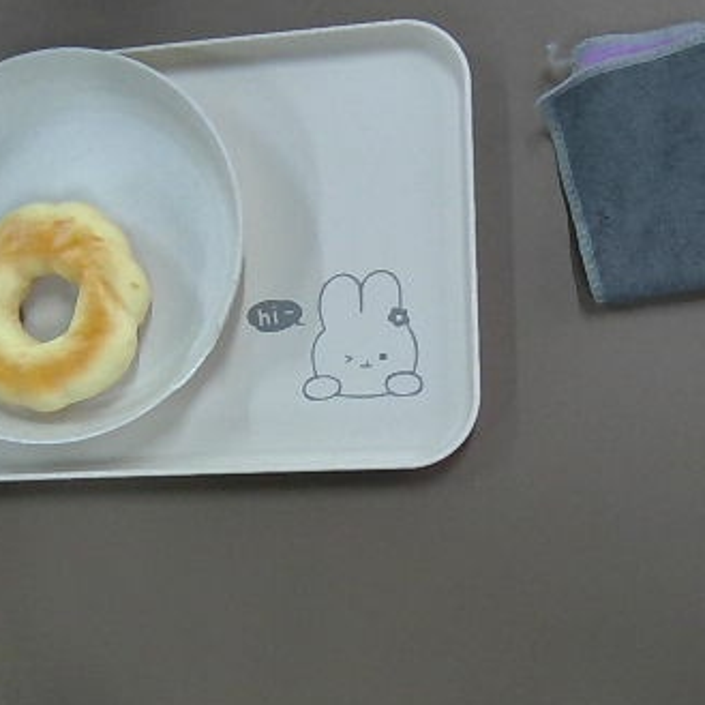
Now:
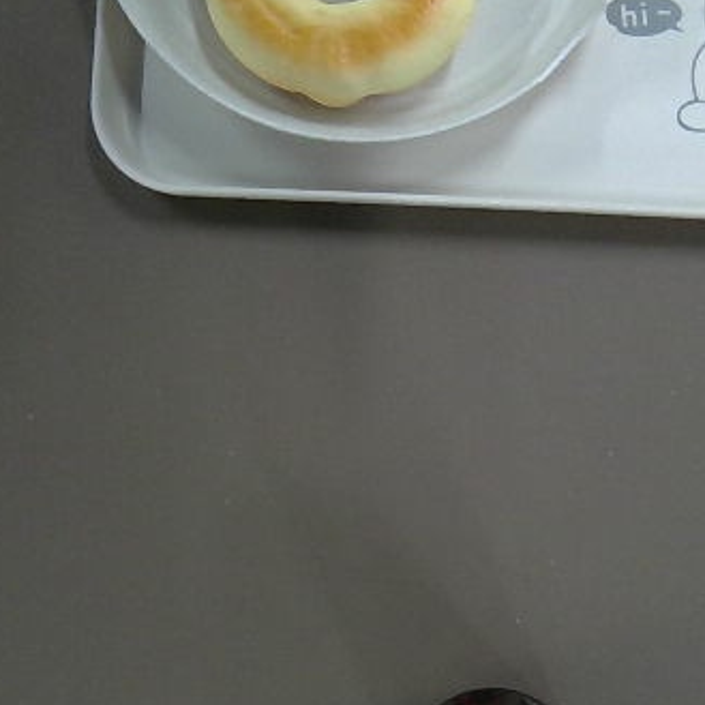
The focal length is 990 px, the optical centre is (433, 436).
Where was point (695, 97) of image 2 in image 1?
[315, 374]
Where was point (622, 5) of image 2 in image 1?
[259, 310]
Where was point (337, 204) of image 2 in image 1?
[68, 477]
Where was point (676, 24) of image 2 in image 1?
[298, 320]
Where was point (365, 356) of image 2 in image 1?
[92, 589]
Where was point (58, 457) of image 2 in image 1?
out of view
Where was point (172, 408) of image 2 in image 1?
out of view
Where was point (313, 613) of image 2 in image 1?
out of view
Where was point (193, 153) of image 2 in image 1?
out of view
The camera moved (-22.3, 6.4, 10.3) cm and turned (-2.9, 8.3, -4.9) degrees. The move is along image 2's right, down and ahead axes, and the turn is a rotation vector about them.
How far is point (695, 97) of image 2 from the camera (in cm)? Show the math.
Match in image 1: (315, 374)
Lens distortion: small
Without the rotation = (315, 374) rotated by (2.9, -8.3, 4.9) degrees = (173, 305)
Parallax in x = 173 - 695 = -522 px
Pixels from centre = 173 - 433 = -260 px
Depth = (focal length · move right - pixels from centre · move ahead) / parallax = (990 · (-22.3) - (-260) · 10.3) / (-522) = (-22077 - (-2678)) / (-522) = -19399 / (-522) = 37.2 cm
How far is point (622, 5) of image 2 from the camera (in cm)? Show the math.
Match in image 1: (259, 310)
Lens distortion: small
Without the rotation = (259, 310) rotated by (2.9, -8.3, 4.9) degrees = (119, 232)
Parallax in x = 119 - 622 = -503 px
Pixels from centre = 119 - 433 = -314 px
Depth = (focal length · move right - pixels from centre · move ahead) / parallax = (990 · (-22.3) - (-314) · 10.3) / (-503) = (-22077 - (-3234.2)) / (-503) = -18842.8 / (-503) = 37.5 cm
